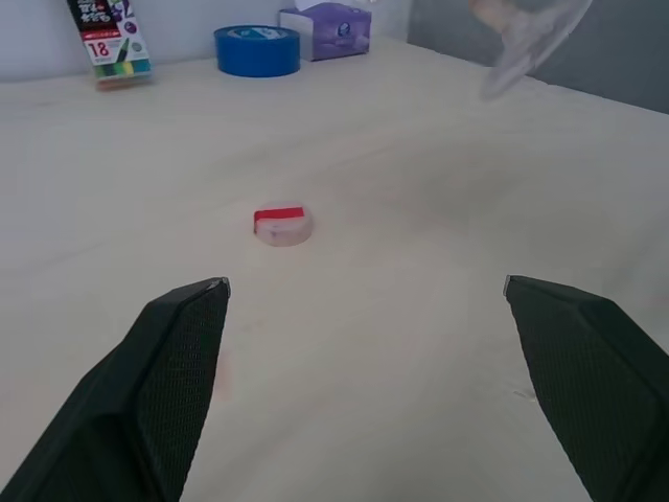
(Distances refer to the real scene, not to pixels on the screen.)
Question: Give me the direct distance from pixel <260, 212> to pixel <636, 464>. Round it. Write numbers in words.
Answer: twenty-three centimetres

Question: Give me the direct distance from pixel <632, 270> to pixel <326, 251>. Round it. Write numbers in words.
Answer: nineteen centimetres

Question: Give me the direct distance from pixel <385, 146> to pixel <609, 332>. Round it. Write numbers in words.
Answer: thirty-four centimetres

Question: I'd like the distance from the camera to pixel <385, 146>. Round it. Write numbers in words.
Answer: thirty-nine centimetres

